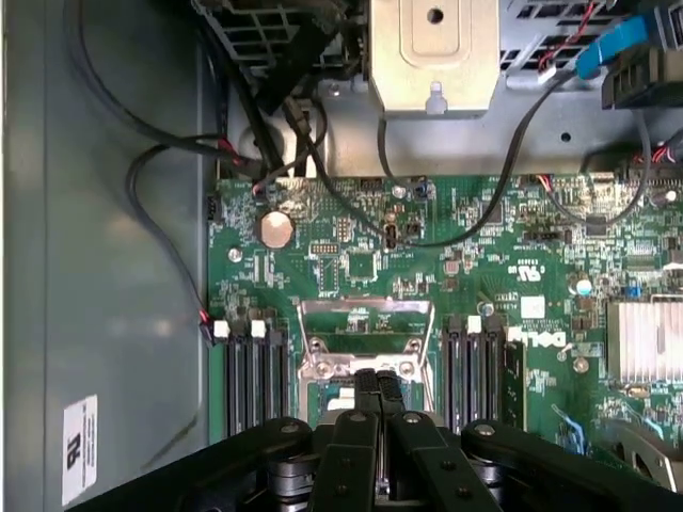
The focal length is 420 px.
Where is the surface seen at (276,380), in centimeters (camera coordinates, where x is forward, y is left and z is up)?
(23.9, 3.6, -6.8)

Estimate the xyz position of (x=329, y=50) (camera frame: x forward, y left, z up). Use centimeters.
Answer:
(21.2, 0.6, 10.7)

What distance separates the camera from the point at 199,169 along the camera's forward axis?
23.6cm

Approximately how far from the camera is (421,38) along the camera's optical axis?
0.157 m

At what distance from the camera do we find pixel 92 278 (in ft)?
0.469

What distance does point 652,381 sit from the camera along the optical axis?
0.226m

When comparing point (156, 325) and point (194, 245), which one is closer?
point (156, 325)

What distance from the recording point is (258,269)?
9.56 inches

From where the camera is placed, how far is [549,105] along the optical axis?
0.249 meters

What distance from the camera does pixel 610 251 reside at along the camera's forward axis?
0.766ft

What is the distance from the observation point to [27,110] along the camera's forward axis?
11.4 cm

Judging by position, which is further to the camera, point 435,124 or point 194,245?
point 435,124

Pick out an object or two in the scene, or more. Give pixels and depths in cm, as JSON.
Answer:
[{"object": "case wall", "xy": [96, 213], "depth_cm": 14.5}, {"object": "circuit board", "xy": [480, 246], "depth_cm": 23.7}]

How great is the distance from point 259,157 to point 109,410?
162mm

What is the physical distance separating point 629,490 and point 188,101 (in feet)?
0.771

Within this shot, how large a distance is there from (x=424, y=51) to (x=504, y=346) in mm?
155

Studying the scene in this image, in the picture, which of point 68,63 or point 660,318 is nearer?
point 68,63

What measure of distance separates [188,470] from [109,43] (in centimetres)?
15.1
